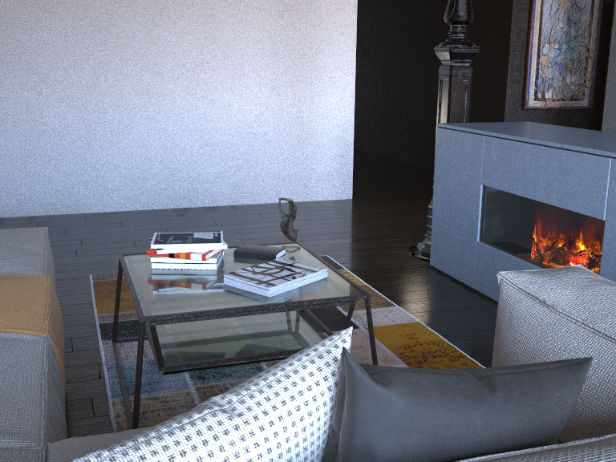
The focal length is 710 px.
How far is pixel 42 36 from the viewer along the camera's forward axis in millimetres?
5167

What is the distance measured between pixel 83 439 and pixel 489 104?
5959mm

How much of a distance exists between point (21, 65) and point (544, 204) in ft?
12.7

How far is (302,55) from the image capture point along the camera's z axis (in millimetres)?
5833

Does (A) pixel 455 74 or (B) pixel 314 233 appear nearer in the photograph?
(A) pixel 455 74

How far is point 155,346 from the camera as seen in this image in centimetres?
222

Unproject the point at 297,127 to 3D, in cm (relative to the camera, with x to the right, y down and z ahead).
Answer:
(-9, -87, 596)

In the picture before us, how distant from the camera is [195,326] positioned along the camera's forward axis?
2668mm

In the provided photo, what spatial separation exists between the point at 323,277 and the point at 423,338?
2.45 feet

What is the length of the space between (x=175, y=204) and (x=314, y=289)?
11.6ft

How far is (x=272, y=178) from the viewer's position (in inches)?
236

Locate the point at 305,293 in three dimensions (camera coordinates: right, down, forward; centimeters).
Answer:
(-1, 21, 240)

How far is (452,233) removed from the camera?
154 inches

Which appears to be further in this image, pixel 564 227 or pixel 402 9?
pixel 402 9

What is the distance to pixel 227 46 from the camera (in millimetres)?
5618

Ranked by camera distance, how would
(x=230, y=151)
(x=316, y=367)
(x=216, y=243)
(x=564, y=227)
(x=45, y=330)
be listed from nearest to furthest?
(x=316, y=367) < (x=45, y=330) < (x=216, y=243) < (x=564, y=227) < (x=230, y=151)

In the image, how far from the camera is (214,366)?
2322mm

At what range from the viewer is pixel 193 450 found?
0.91 metres

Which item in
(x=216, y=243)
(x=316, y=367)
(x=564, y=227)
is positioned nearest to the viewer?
(x=316, y=367)

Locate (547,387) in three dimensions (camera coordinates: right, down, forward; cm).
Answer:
(37, 24, 110)

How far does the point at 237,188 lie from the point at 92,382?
339 centimetres

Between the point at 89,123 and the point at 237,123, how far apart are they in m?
1.16

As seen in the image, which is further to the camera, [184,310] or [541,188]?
[541,188]
